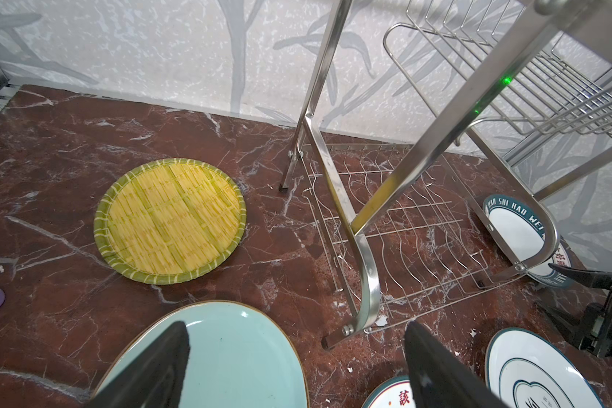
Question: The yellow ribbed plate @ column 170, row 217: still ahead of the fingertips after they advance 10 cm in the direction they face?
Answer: Yep.

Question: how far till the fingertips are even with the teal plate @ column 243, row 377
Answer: Close to 9.2 cm.

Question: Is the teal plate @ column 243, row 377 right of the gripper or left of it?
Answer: Should be left.

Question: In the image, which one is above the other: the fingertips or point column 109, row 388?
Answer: In the image, the fingertips are above point column 109, row 388.

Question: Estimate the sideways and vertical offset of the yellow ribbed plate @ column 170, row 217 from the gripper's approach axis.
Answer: It's 17.2 cm left and 8.5 cm down.

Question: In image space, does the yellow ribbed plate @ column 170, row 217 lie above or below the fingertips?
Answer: In the camera image, the yellow ribbed plate @ column 170, row 217 is above the fingertips.

